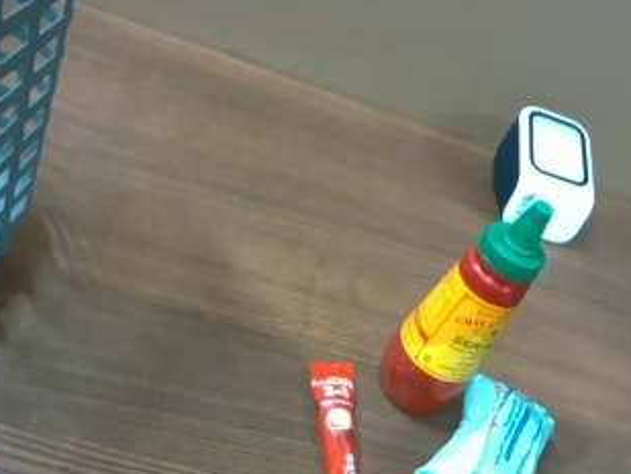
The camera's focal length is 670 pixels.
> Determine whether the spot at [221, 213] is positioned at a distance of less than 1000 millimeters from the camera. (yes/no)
yes
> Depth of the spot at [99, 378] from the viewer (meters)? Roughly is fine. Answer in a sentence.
The distance between the lens and the spot at [99, 378] is 0.42 meters.
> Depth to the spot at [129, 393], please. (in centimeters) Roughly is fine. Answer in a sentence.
The camera sees the spot at [129, 393] at a depth of 42 centimeters.
